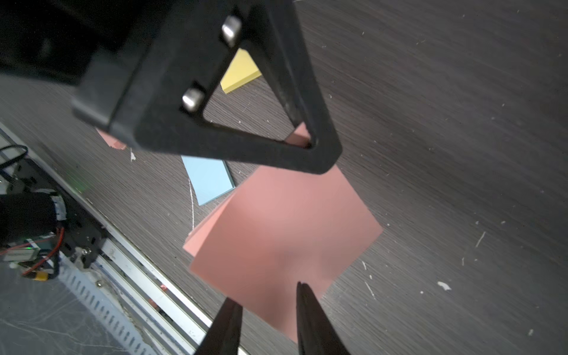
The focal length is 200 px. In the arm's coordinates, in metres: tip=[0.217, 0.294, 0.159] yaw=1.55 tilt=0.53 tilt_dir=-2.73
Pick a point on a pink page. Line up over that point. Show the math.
Pink page: pixel (294, 226)
Going straight down, the gripper lands at: (276, 290)
Gap right in the image: about 0.009 m
Gap up in the image: about 0.029 m
Image right, in the arm's axes = (cos(yaw), sin(yaw)) = (cos(1.55), sin(1.55)) = (0.021, 1.000)
Image up, in the arm's axes = (-sin(yaw), cos(yaw)) = (-1.000, 0.021)
Move = gap right * image right + gap up * image up = 0.009 * (0.021, 1.000) + 0.029 * (-1.000, 0.021) = (-0.029, 0.010) m
Target = tip + move = (0.217, 0.294) + (-0.029, 0.010) = (0.188, 0.304) m
Distance to move = sqrt((-0.029)^2 + 0.010^2) = 0.031 m
Lined up before the move (within 0.02 m)? 0.031 >= 0.02, so no
